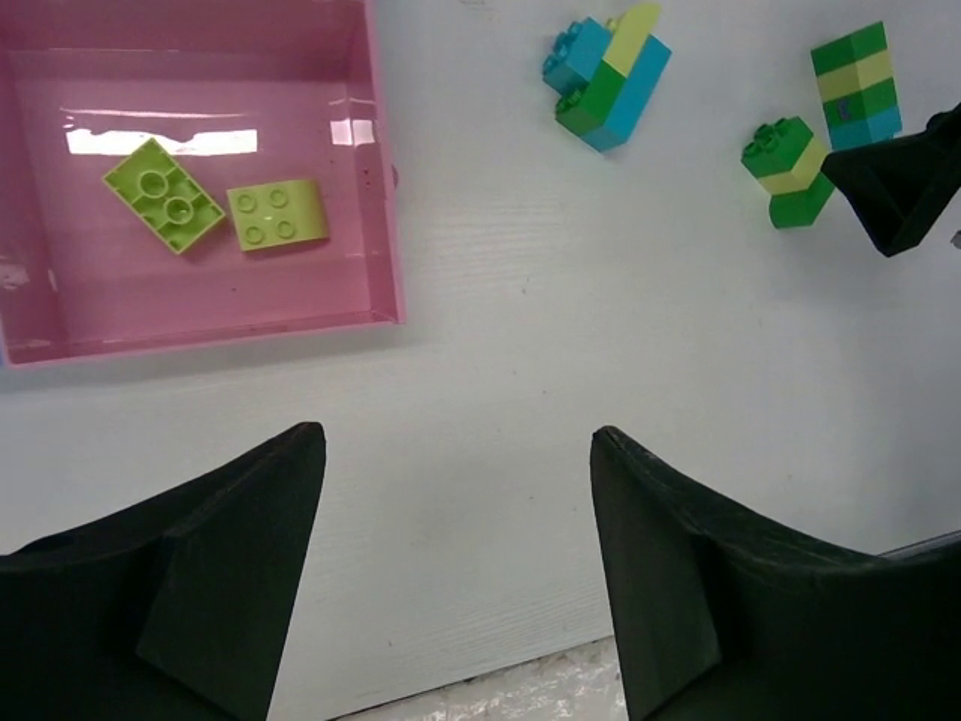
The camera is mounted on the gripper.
Prompt: Does the left half of the photo contain less or more of the pink tray near (259,90) than the right half?
Options: more | less
Response: more

Prompt: If the camera had to face away from the dark green lego near (778,143), which way would it rotate, left or right?
Options: left | right
Response: left

Prompt: If someone crossed the dark green lego near (778,143) over to the gripper's opposite side, would it move left or right as seen by the camera?
Options: left | right
Response: left

